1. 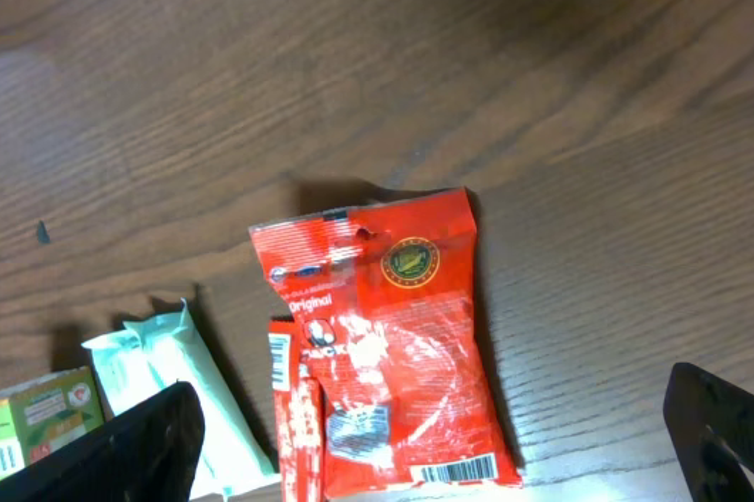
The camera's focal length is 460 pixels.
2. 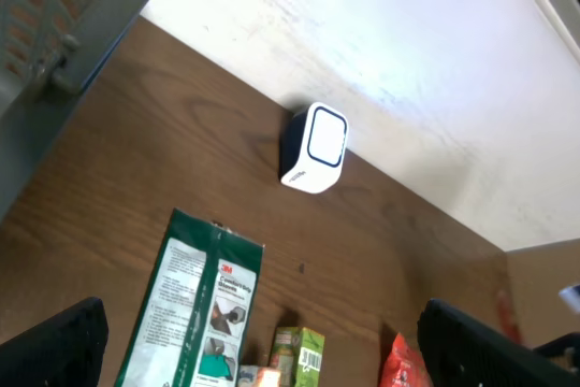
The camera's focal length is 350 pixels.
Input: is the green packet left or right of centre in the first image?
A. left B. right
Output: A.
